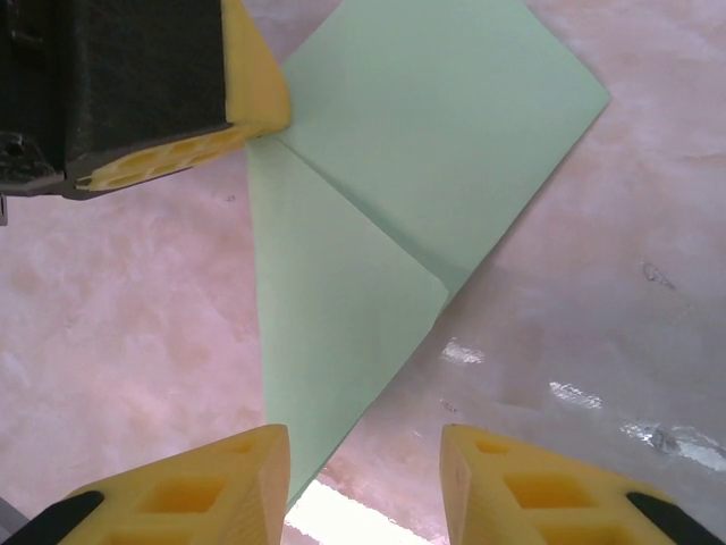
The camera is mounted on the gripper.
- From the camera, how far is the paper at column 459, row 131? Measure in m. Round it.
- around 0.17 m
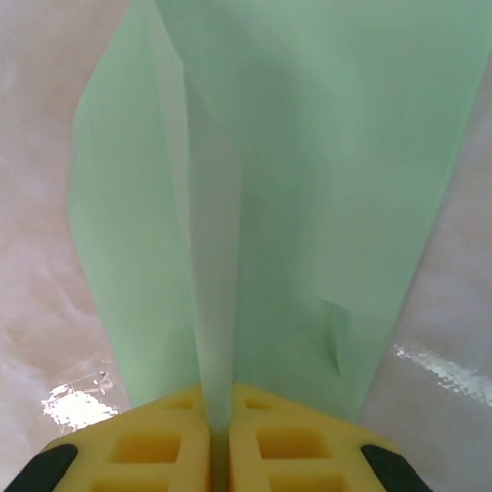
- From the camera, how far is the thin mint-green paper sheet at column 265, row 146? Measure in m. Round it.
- around 0.09 m
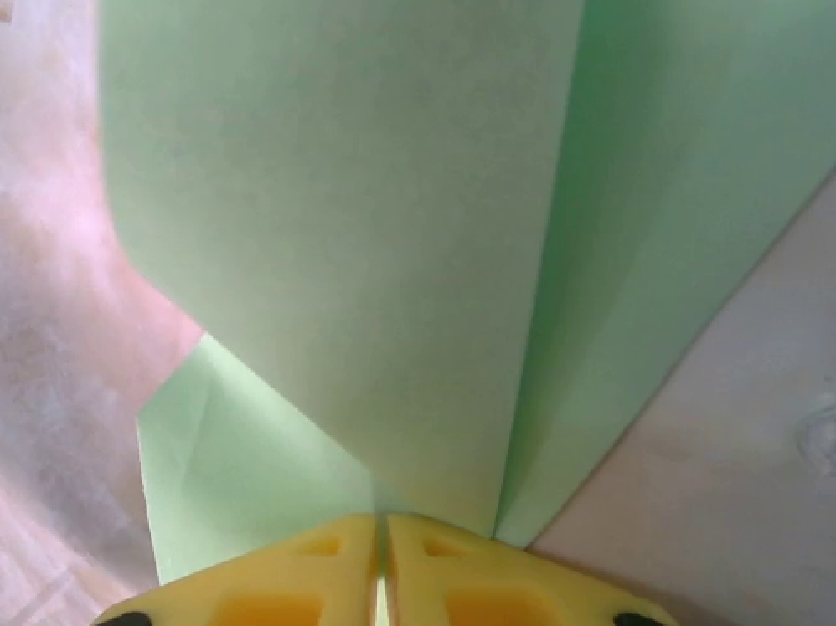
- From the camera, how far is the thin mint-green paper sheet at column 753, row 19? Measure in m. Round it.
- around 0.05 m
